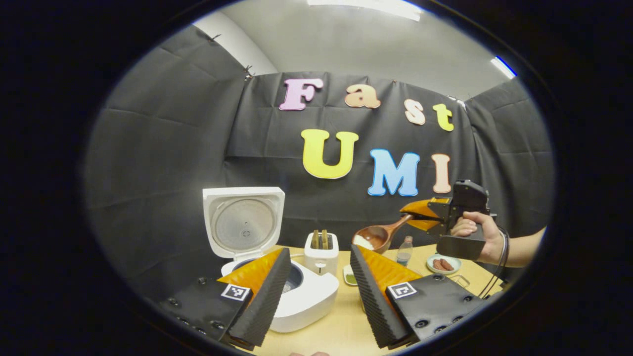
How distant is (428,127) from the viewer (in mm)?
890

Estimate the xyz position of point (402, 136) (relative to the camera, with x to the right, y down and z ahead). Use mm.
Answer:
(570, -343, 913)

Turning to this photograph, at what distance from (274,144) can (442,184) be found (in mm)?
1213

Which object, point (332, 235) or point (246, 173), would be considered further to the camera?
point (246, 173)

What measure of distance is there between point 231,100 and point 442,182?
165.5 cm

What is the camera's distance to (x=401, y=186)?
919mm

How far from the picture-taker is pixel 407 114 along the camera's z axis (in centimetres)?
90.1

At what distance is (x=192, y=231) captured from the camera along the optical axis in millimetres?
654

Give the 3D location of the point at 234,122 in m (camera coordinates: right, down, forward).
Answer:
(-0.606, -0.482, 0.964)

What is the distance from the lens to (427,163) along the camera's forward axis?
894 mm

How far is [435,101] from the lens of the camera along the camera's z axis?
87.8 cm

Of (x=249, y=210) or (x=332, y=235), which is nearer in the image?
(x=249, y=210)

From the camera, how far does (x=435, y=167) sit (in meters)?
0.889

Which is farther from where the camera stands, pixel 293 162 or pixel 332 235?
pixel 293 162

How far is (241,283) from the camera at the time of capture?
2.92 inches

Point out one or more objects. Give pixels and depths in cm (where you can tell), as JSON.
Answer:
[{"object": "toaster", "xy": [321, 251], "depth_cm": 56.3}, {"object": "open rice cooker", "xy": [306, 302]}, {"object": "table", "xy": [341, 321]}]

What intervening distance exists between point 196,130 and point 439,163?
158.2 cm

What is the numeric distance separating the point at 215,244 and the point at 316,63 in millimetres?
2931
